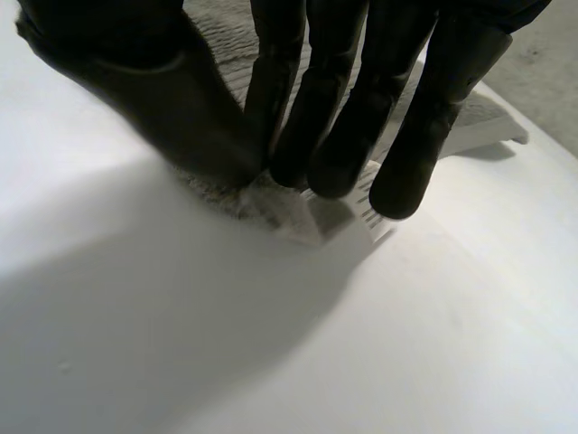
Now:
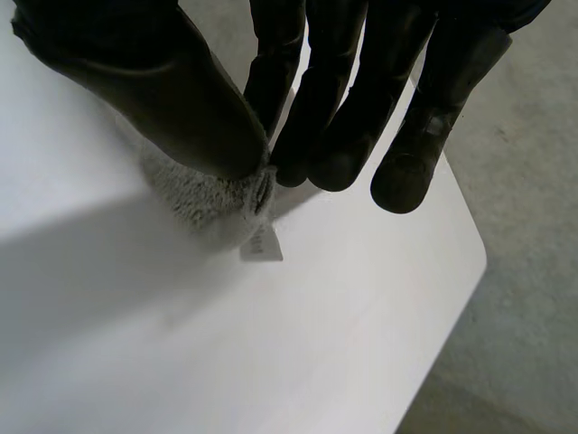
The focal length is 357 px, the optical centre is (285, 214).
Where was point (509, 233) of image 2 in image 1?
out of view
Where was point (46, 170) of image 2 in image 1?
[238, 301]
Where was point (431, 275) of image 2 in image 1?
out of view
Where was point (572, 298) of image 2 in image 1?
out of view
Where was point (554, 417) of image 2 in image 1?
out of view
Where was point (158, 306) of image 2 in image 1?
out of view
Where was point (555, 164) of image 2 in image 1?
out of view
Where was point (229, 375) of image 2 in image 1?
out of view
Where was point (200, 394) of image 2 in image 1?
out of view
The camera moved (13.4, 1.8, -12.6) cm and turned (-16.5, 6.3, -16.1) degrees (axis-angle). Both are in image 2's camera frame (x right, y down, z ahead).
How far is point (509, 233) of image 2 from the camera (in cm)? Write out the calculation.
In image 1: out of view, so can't triangulate
Depth by eye ≈ 69.6 cm
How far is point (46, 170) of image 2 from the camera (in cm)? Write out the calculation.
In image 1: (238, 301)
Lens distortion: small
Without the rotation = (238, 301) rotated by (16.5, -6.3, 16.1) degrees = (191, 177)
Parallax in x = 191 - 46 = 145 px
Pixels from centre = 191 - 285 = -94 px
Depth = (focal length × move right - pixels from centre × move ahead) / parallax = (357 × 13.4 - (-94) × (-12.6)) / 145 = (4783.8 - 1184.4) / 145 = 3599.4 / 145 = 24.8 cm
